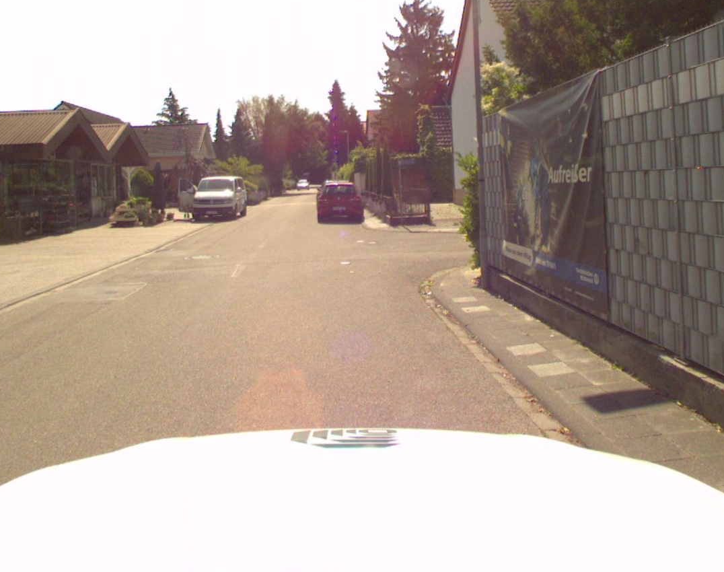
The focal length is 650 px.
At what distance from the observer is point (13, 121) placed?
23.7 metres

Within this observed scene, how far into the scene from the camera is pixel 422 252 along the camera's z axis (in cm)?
1364

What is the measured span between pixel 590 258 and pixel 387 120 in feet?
196

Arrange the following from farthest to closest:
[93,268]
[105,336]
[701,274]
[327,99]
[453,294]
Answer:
[327,99] > [93,268] > [453,294] > [105,336] > [701,274]

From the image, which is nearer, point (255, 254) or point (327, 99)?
point (255, 254)

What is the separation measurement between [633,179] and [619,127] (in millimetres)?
459

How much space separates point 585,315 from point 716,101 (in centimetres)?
255

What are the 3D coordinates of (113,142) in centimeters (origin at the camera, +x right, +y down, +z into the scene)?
(-1144, -649, 2877)

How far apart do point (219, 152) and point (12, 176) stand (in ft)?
144

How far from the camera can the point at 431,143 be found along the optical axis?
118 ft

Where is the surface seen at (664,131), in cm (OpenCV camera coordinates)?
(201, -103, 433)

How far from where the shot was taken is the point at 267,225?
2348 centimetres

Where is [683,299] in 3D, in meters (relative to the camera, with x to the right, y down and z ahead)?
(2.06, 0.06, 4.36)

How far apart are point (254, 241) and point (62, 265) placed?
4.98 metres

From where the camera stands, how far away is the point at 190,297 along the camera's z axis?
9.15 m

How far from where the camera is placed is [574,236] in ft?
20.2

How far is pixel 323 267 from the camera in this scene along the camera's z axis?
1158cm

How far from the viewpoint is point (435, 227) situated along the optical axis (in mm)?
20134

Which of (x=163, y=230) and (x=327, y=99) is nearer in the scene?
(x=163, y=230)

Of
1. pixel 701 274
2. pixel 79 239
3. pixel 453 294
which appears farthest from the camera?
pixel 79 239

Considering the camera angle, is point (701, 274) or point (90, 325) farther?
point (90, 325)

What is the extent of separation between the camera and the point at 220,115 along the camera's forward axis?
65.4 meters

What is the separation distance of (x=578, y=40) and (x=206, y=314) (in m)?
6.79
